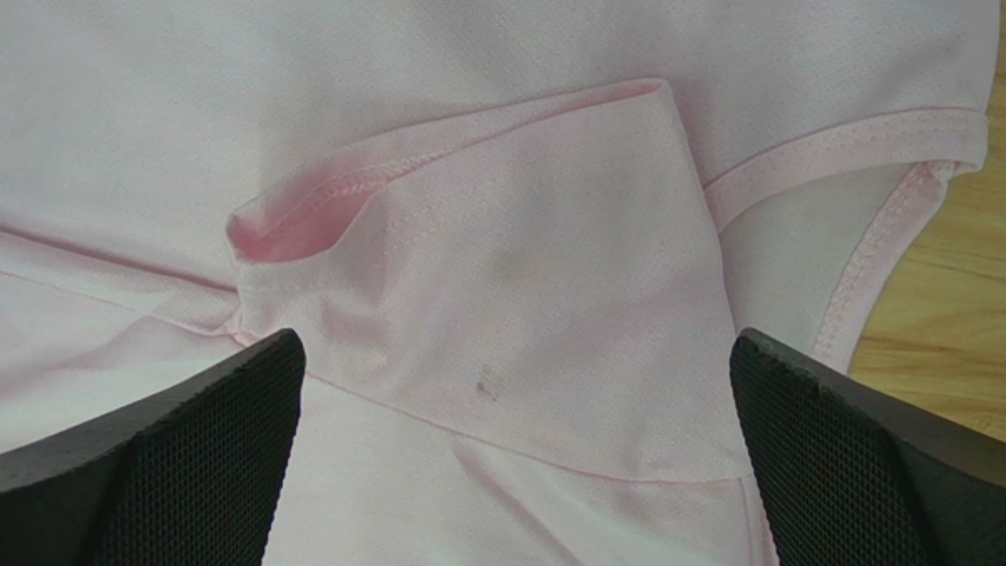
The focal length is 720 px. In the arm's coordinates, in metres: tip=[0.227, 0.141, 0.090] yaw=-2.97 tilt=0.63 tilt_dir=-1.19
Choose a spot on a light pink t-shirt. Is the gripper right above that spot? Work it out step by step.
Light pink t-shirt: at (504, 118)
Spot straight below the gripper: (561, 239)
Gap right in the image: about -0.018 m
Gap up in the image: about 0.038 m
Image right, in the arm's axes = (cos(yaw), sin(yaw)) = (cos(-2.97), sin(-2.97)) = (-0.985, -0.171)
Image up, in the arm's axes = (-sin(yaw), cos(yaw)) = (0.171, -0.985)
Move = gap right * image right + gap up * image up = -0.018 * (-0.985, -0.171) + 0.038 * (0.171, -0.985) = (0.024, -0.034) m
Target = tip + move = (0.227, 0.141) + (0.024, -0.034) = (0.251, 0.107) m
Length of the move = sqrt(0.024^2 + (-0.034)^2) = 0.042 m
Lined up (within 0.02 m)? 0.042 >= 0.02, so no
